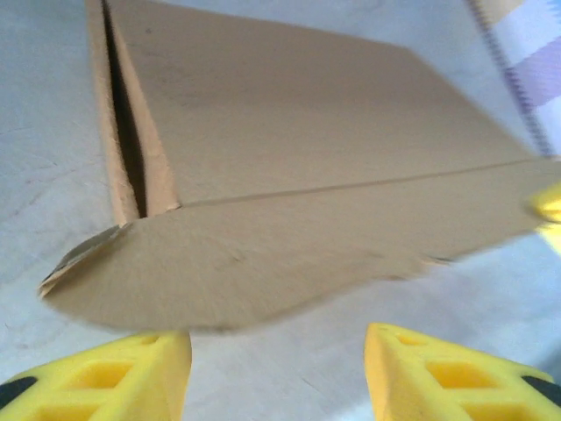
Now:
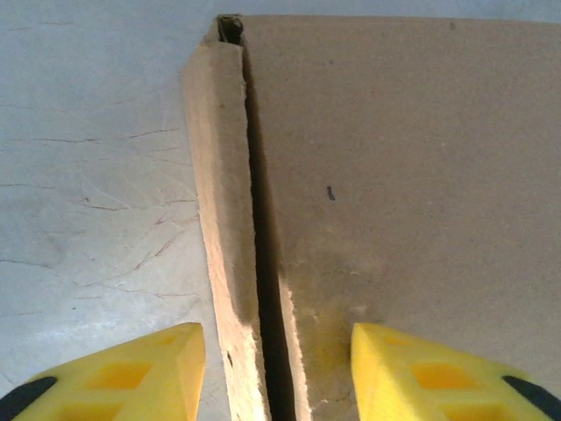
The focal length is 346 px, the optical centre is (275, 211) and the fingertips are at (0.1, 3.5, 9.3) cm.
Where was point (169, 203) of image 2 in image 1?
[34, 169]
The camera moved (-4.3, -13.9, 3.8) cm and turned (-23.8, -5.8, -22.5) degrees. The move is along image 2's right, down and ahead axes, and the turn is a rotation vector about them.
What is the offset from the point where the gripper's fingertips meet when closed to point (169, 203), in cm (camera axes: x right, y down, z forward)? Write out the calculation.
Same point in image 1: (34, 169)
Lens distortion: small
Without the rotation = (34, 169) rotated by (23.8, 5.8, 22.5) degrees = (107, -86)
Parallax in y = -86 − 203 = -289 px
Pixels from centre = -86 − 211 = -297 px
Depth = (focal length × move down − pixels from centre × move ahead) / parallax = (346 × (-13.9) − (-297) × 3.8) / (-289) = (-4809.4 − (-1128.6)) / (-289) = -3680.8 / (-289) = 12.7 cm
Right of the camera = (x − centre x) × depth / focal length = (169 − 275) × 12.7 / 346 = -3.9 cm
Down from the camera = (y − centre y) × depth / focal length = (203 − 211) × 12.7 / 346 = -0.3 cm
Offset = (right, down, depth) − fingertips = (-3.9, -0.3, 12.7) − (0.1, 3.5, 9.3) = (-4.0, -3.8, 3.4) cm
Between the fingers? no
